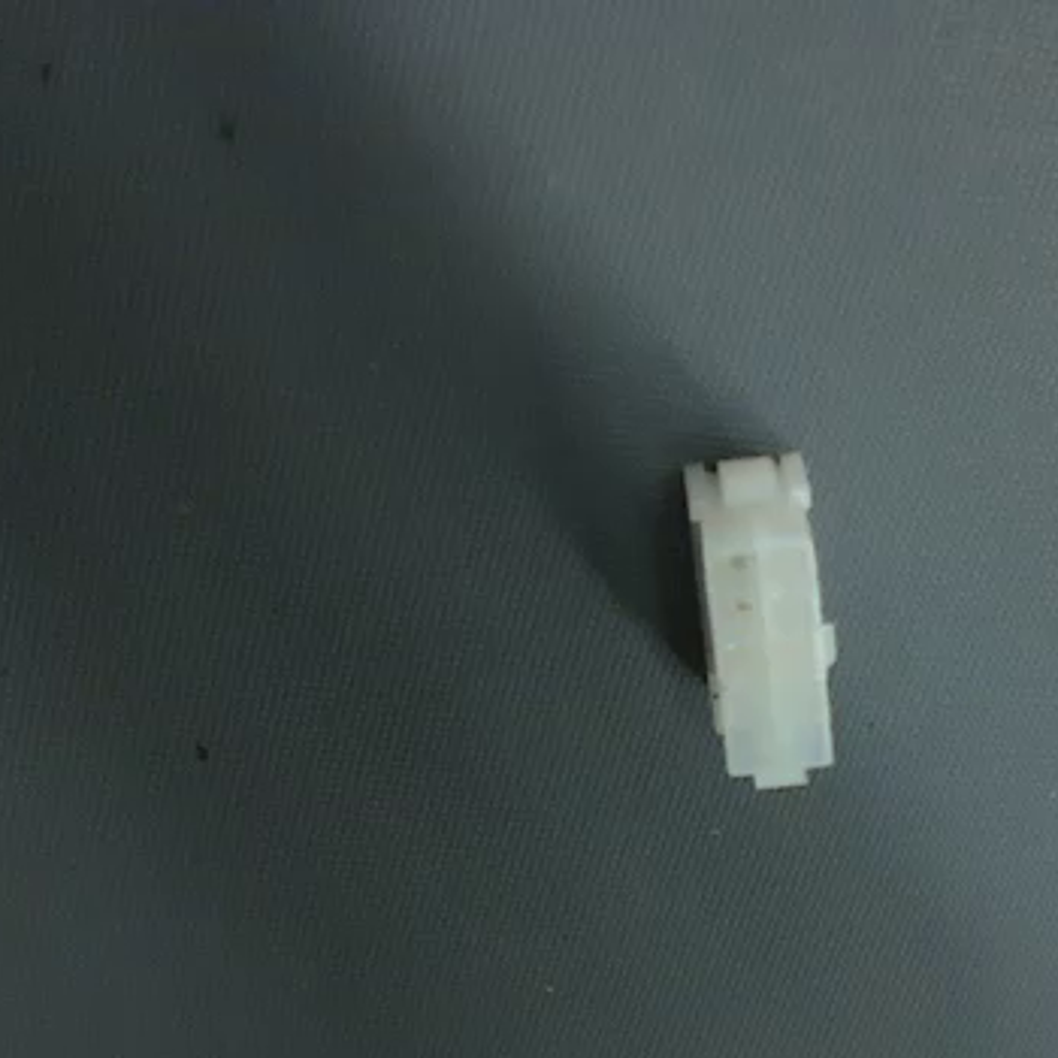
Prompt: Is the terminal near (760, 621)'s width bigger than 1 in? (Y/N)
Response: N.

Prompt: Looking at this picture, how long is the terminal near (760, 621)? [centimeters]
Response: I make the terminal near (760, 621) about 3.0 cm.

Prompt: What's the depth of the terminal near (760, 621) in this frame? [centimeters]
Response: The camera is 16.6 cm from the terminal near (760, 621).

